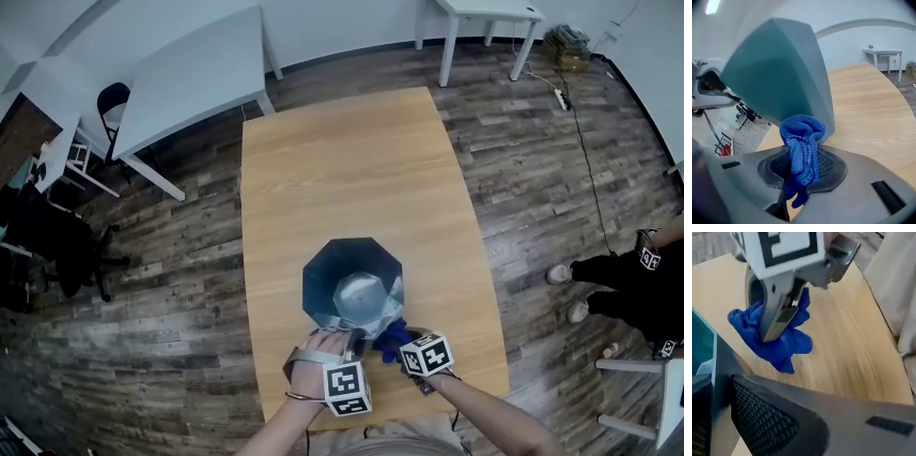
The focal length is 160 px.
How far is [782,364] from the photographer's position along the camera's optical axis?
26.0cm

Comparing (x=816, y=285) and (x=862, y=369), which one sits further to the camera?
(x=862, y=369)

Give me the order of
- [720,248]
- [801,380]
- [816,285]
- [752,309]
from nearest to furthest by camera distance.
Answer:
[816,285]
[752,309]
[801,380]
[720,248]

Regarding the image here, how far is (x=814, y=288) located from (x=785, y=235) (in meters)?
0.34

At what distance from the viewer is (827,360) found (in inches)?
15.51

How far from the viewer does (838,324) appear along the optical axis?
1.364ft

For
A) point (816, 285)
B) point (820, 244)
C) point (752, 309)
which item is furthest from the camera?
point (752, 309)

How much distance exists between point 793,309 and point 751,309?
68mm

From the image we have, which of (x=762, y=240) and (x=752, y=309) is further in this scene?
(x=752, y=309)

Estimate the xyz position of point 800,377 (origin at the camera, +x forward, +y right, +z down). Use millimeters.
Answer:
(379, -5, 74)

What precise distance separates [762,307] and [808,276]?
7.6 centimetres

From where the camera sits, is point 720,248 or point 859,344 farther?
point 720,248

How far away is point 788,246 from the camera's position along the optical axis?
10.8cm

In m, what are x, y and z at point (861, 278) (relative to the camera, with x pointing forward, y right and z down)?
(0.455, 0.175, -0.174)

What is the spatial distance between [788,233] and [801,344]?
0.567 ft

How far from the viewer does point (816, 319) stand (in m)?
0.41

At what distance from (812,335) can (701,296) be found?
0.34 m

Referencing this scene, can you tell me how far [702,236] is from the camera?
1394 mm

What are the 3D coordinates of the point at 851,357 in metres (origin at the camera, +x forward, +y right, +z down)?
(0.401, 0.109, 0.032)

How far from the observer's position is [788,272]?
0.445 ft

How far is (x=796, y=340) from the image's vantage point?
9.72 inches

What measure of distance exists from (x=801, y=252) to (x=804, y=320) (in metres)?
0.12

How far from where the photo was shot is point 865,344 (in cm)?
41.2
